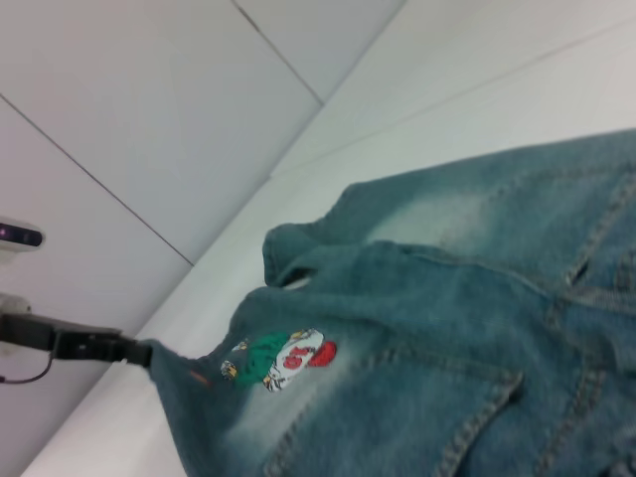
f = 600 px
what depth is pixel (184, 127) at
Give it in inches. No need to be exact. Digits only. 39
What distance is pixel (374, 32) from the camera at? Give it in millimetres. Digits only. 1219
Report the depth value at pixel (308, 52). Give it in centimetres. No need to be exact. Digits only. 113
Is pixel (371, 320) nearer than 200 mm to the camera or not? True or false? False.
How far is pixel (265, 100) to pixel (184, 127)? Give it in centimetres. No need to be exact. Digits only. 16
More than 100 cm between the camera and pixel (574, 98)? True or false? False.
